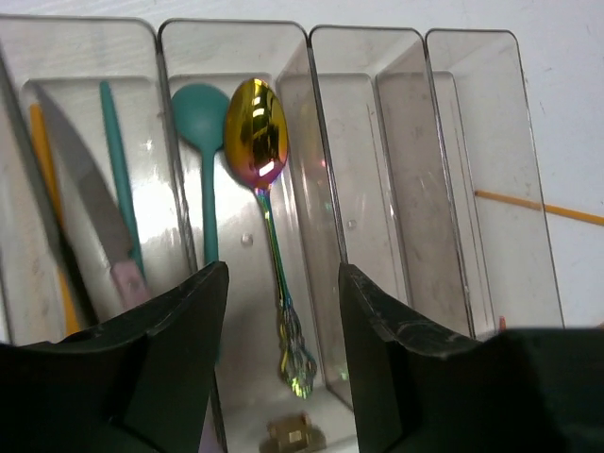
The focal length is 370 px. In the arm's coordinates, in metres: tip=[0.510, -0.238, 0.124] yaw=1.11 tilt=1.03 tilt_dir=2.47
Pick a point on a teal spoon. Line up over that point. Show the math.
Teal spoon: pixel (200, 106)
Going straight down, the gripper lands at: (237, 271)
Error right in the image ~ -0.029 m
Error up in the image ~ 0.099 m
Image right, in the arm's axes = (cos(yaw), sin(yaw)) = (cos(1.11), sin(1.11)) = (0.445, 0.896)
Image up, in the arm's axes = (-sin(yaw), cos(yaw)) = (-0.896, 0.445)
Move = error right * image right + error up * image up = -0.029 * (0.445, 0.896) + 0.099 * (-0.896, 0.445) = (-0.102, 0.018) m
New position = tip + move = (0.510, -0.238) + (-0.102, 0.018) = (0.408, -0.220) m
Distance to move = sqrt((-0.102)**2 + 0.018**2) = 0.104 m
Lined up to begin with (within 0.02 m)? 0.104 >= 0.02, so no
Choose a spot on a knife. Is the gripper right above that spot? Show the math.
Knife: pixel (78, 160)
Going straight down, the gripper lands at: (237, 271)
Error right in the image ~ -0.093 m
Error up in the image ~ 0.060 m
Image right, in the arm's axes = (cos(yaw), sin(yaw)) = (cos(1.11), sin(1.11)) = (0.445, 0.896)
Image up, in the arm's axes = (-sin(yaw), cos(yaw)) = (-0.896, 0.445)
Move = error right * image right + error up * image up = -0.093 * (0.445, 0.896) + 0.060 * (-0.896, 0.445) = (-0.095, -0.057) m
New position = tip + move = (0.510, -0.238) + (-0.095, -0.057) = (0.415, -0.295) m
Distance to move = sqrt((-0.095)**2 + (-0.057)**2) = 0.111 m
Lined up (within 0.02 m)? 0.111 >= 0.02, so no
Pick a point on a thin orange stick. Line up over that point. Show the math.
Thin orange stick: pixel (579, 216)
Going straight down, the gripper lands at: (237, 271)
Error right in the image ~ 0.320 m
Error up in the image ~ 0.052 m
Image right, in the arm's axes = (cos(yaw), sin(yaw)) = (cos(1.11), sin(1.11)) = (0.445, 0.896)
Image up, in the arm's axes = (-sin(yaw), cos(yaw)) = (-0.896, 0.445)
Move = error right * image right + error up * image up = 0.320 * (0.445, 0.896) + 0.052 * (-0.896, 0.445) = (0.096, 0.310) m
New position = tip + move = (0.510, -0.238) + (0.096, 0.310) = (0.606, 0.072) m
Distance to move = sqrt(0.096**2 + 0.310**2) = 0.325 m
Lined up to begin with (within 0.02 m)? 0.325 >= 0.02, so no
